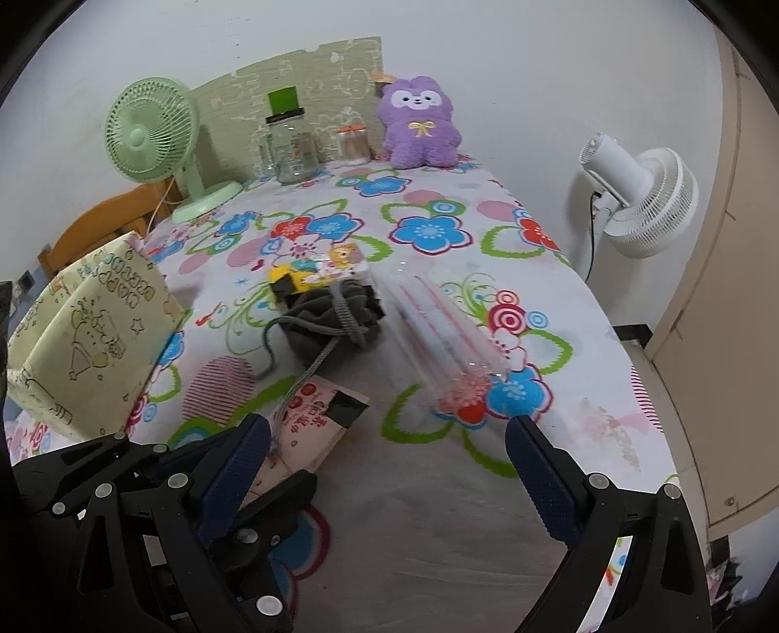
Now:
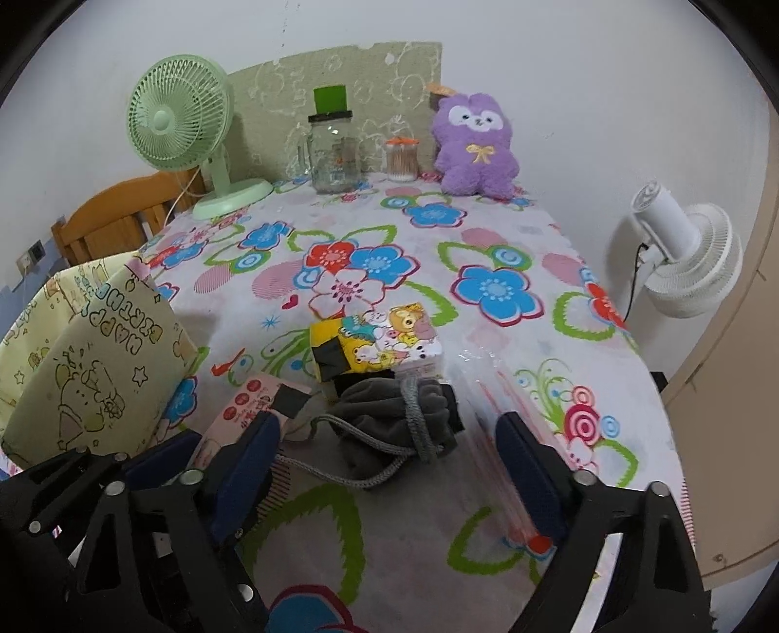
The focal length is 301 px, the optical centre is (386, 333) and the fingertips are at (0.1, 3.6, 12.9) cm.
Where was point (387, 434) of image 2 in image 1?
[319, 318]
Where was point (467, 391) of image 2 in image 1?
[391, 296]
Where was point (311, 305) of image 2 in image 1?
[274, 264]
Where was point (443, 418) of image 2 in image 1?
[360, 301]
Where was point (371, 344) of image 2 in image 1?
[314, 273]
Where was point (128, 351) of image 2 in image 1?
[128, 305]
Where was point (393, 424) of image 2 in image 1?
[324, 312]
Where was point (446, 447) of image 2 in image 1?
[371, 329]
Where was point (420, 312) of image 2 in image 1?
[354, 247]
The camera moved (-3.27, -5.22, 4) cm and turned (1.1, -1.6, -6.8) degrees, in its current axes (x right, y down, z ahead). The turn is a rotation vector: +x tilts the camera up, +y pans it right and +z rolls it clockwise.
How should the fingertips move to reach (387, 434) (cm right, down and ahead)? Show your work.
Match in image 1: (319, 318)
Lens distortion: small
Without the rotation = (319, 318) rotated by (-1.1, 1.6, 6.8) degrees = (330, 317)
Disparity in y = 317 - 434 = -117 px
Pixels from centre = 317 - 333 = -16 px
Depth = (focal length * move down - pixels from centre * move ahead) / disparity = (301 * (-5.22) - (-16) * 4) / (-117) = (-1571.22 - (-64)) / (-117) = -1507.22 / (-117) = 12.9 cm
Right of the camera: about 0.0 cm
Down from the camera: about 4.5 cm
Offset = (right, down, depth) - fingertips = (0.0, 4.5, 12.9) - (0.1, 3.6, 12.9) = (-0.1, 0.9, 0.0) cm
Would closing now pinch that exact spot? yes
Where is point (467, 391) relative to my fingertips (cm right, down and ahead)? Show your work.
Match in image 1: (391, 296)
Lens distortion: small
Without the rotation = (391, 296) rotated by (-1.1, 1.6, 6.8) degrees = (403, 303)
Disparity in y = 303 - 391 = -88 px
Pixels from centre = 303 - 333 = -30 px
Depth = (focal length * move down - pixels from centre * move ahead) / disparity = (301 * (-5.22) - (-30) * 4) / (-88) = (-1571.22 - (-120)) / (-88) = -1451.22 / (-88) = 16.5 cm
Right of the camera: about 4.6 cm
Down from the camera: about 3.3 cm
Offset = (right, down, depth) - fingertips = (4.6, 3.3, 16.5) - (0.1, 3.6, 12.9) = (4.5, -0.3, 3.6) cm
Would closing now pinch that exact spot? no
